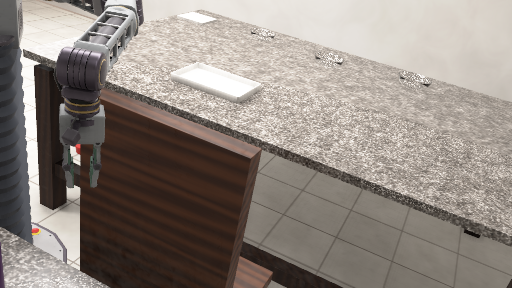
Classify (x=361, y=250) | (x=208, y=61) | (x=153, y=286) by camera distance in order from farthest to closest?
(x=361, y=250) > (x=208, y=61) > (x=153, y=286)

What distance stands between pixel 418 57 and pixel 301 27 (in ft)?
3.923

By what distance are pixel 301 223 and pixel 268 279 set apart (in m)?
1.245

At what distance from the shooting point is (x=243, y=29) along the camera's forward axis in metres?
3.221

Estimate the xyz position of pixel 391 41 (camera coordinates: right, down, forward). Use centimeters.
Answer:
(129.4, -97.9, 446.9)

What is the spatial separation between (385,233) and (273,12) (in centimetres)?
279.2

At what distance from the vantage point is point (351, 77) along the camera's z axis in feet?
8.872

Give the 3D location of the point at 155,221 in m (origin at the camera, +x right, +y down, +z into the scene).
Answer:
(-0.261, 0.201, 1.213)

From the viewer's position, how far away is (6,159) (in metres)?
1.477

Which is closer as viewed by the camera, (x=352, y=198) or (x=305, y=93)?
(x=305, y=93)

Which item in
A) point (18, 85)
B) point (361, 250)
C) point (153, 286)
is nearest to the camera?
point (153, 286)

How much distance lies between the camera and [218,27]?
315.1cm

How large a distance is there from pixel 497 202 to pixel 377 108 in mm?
790

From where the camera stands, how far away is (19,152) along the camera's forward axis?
5.010ft

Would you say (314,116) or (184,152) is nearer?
(184,152)

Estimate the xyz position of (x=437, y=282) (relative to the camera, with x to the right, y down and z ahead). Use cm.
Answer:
(102.4, 78.1, 263.9)

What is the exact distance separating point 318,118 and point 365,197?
1398mm

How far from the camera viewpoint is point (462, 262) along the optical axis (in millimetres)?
2842

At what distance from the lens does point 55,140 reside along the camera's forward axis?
2.417 metres

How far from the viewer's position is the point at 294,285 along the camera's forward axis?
6.767ft

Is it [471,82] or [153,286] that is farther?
[471,82]

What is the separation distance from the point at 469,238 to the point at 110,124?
2698 mm

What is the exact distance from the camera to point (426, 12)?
4.247 m
